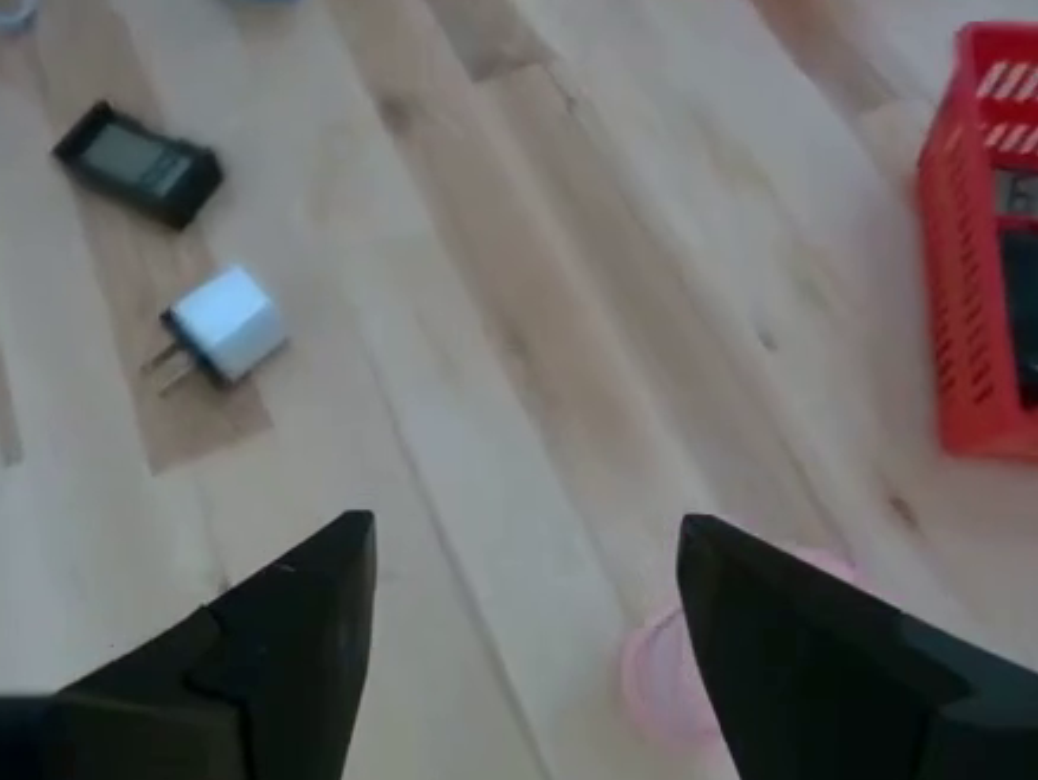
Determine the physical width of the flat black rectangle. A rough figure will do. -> 4 cm
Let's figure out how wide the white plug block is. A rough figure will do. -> 3 cm
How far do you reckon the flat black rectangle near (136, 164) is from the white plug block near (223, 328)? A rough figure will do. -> 10 cm
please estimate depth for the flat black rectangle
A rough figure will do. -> 32 cm
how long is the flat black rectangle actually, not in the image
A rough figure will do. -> 7 cm
